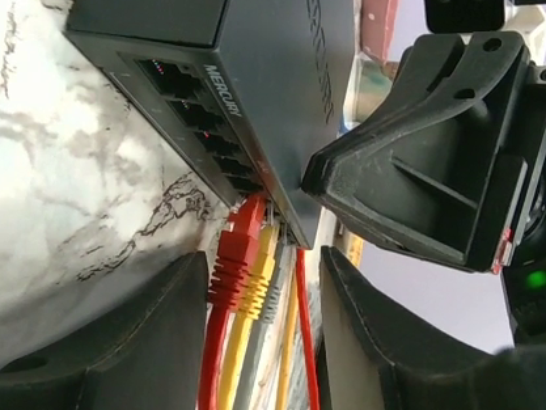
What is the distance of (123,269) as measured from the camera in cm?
11.3

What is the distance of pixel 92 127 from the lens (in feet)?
0.301

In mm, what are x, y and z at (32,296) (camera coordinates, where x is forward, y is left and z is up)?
(84, 39, -15)

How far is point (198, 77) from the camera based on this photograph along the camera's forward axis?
0.283ft

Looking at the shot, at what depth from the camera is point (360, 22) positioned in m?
0.471

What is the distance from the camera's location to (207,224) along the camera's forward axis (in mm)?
162

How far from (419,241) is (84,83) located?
142 millimetres

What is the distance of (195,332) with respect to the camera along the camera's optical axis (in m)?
0.131

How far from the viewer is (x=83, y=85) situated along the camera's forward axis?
8.7 cm

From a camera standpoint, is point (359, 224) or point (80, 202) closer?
point (80, 202)

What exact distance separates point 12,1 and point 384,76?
0.534 meters

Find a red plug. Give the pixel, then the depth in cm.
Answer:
(238, 246), 14.3 cm

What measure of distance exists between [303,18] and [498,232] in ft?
0.403

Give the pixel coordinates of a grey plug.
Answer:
(276, 290)

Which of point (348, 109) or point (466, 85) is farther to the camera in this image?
point (348, 109)

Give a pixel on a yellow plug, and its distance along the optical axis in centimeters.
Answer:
[255, 270], 14.8 centimeters

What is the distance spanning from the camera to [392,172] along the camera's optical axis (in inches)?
7.12

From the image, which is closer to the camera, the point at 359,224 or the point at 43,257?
the point at 43,257

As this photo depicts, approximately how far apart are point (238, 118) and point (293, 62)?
1.37 inches

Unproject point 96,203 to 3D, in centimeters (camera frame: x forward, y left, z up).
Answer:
(9.8, 3.4, 0.0)
